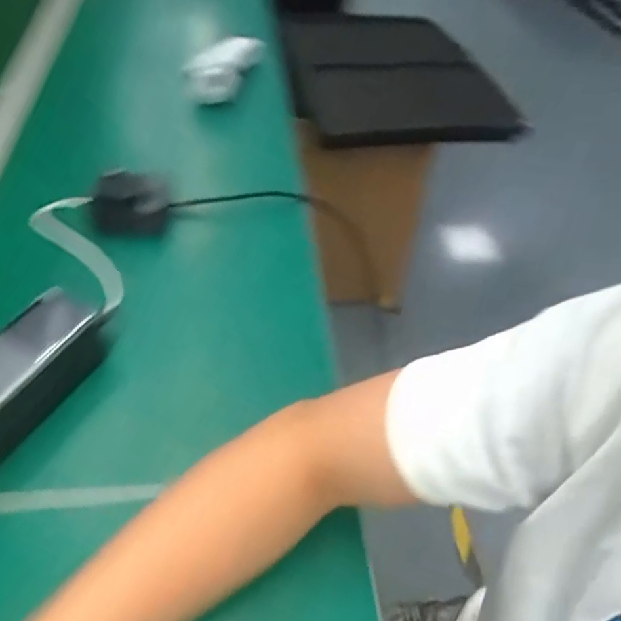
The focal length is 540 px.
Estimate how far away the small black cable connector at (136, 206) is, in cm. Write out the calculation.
Edges: (91, 202), (171, 202)
Actual size ≈ 8.5 cm
Size in the image = 171 - 91 = 80 px
Distance from the camera = focal length · actual size / size in the image = 540 · 8.5 / 80 = 57.4 cm
